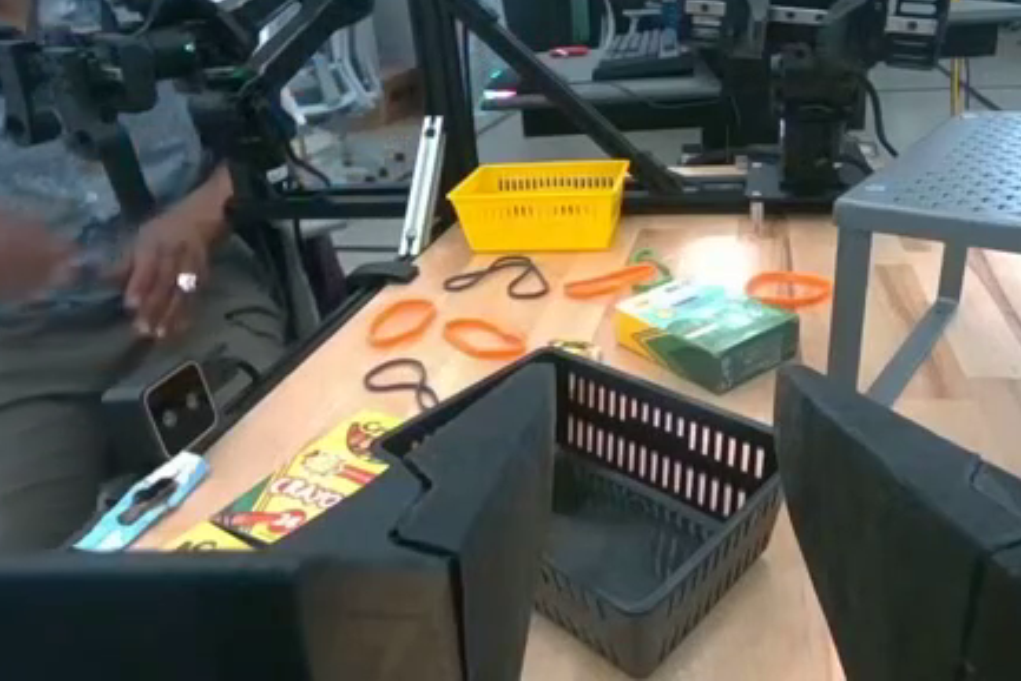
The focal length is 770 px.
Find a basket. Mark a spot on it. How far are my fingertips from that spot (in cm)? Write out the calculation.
Where the fingertips would meet: pixel (679, 392), depth: about 10.9 cm
Basket: pixel (529, 206), depth: about 67.8 cm
Forward = object depth - fingertip depth = 67.8 - 10.9 = 56.9 cm
Right of the fingertips: about -7.7 cm
Down from the fingertips: about -6.8 cm
Straight-line distance = sqrt(forward^2 + right^2 + down^2) = sqrt(56.9^2 + (-7.7)^2 + (-6.8)^2) = 57.8 cm
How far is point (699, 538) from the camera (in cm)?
33.9
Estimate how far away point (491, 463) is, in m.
0.073
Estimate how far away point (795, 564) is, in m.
0.320
